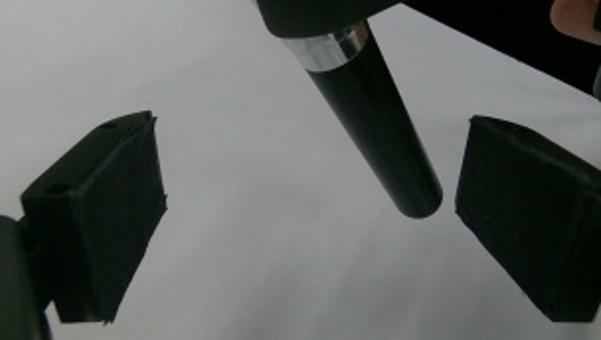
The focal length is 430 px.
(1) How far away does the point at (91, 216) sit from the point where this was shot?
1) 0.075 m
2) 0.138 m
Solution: 1)
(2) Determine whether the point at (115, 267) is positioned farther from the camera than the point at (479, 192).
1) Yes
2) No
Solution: 2)
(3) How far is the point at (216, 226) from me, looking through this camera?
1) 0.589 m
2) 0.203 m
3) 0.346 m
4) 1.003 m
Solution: 2)
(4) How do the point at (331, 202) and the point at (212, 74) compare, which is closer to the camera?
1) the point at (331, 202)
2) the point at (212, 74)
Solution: 1)
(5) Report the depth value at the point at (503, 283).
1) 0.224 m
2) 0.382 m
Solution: 1)
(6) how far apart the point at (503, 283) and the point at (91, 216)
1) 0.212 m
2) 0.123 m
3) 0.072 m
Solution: 1)
